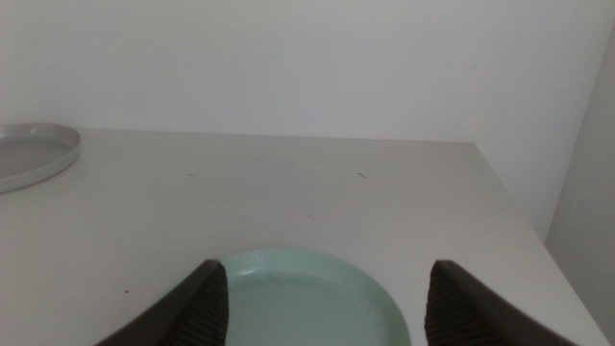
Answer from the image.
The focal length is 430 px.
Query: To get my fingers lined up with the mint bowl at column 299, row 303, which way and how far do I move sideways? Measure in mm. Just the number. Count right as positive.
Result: -12
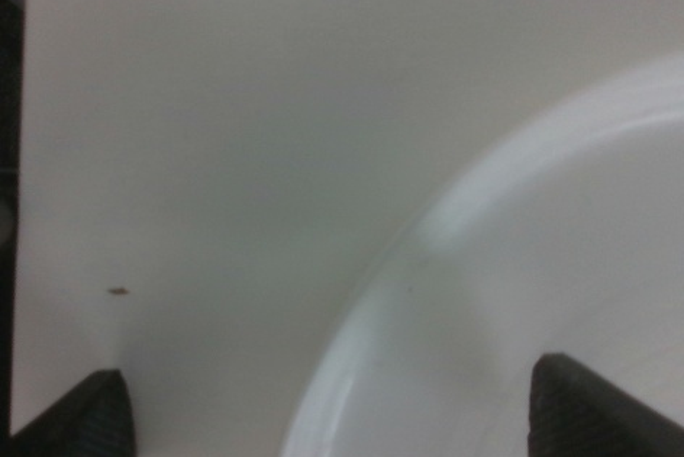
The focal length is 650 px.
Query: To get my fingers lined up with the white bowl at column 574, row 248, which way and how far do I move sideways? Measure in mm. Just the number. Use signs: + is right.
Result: +49
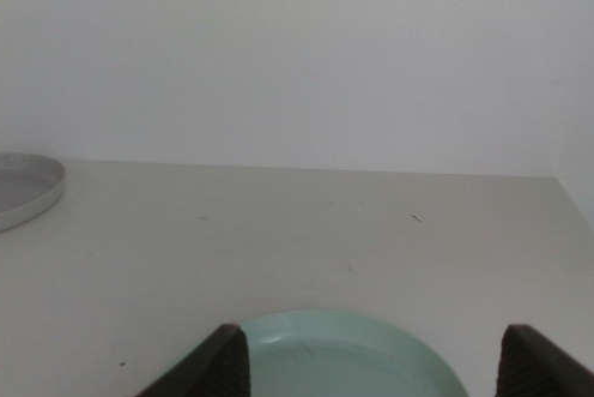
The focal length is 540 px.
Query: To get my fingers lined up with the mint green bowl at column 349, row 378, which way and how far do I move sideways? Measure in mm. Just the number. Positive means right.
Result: -5
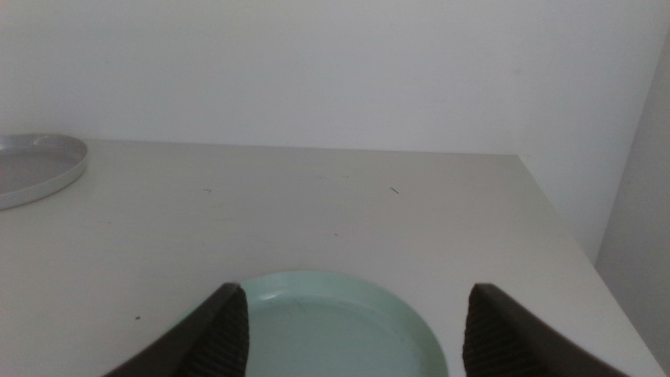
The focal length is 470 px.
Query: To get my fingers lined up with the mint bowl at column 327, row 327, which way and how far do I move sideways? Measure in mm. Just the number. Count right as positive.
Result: -11
